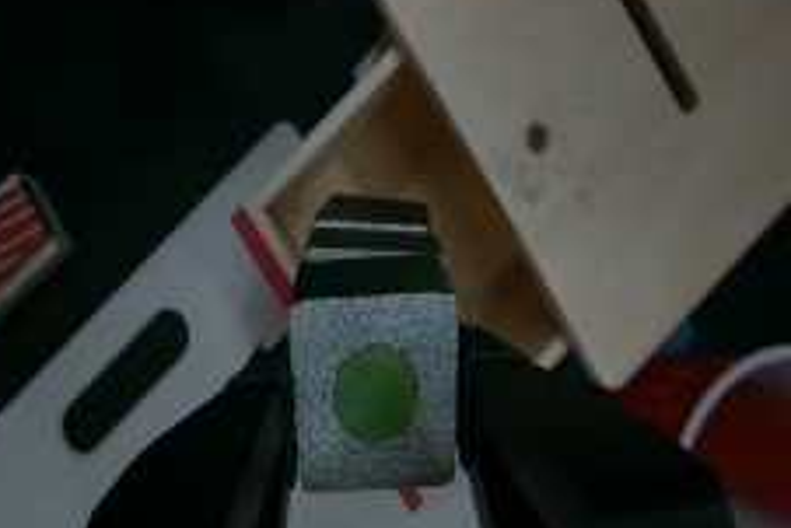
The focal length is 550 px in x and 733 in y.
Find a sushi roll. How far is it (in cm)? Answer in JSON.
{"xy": [369, 358], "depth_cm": 11.5}
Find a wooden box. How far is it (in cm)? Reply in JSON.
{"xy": [579, 85], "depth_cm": 21.5}
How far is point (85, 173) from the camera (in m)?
0.308
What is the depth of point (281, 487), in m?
0.117
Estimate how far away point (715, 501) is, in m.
0.072
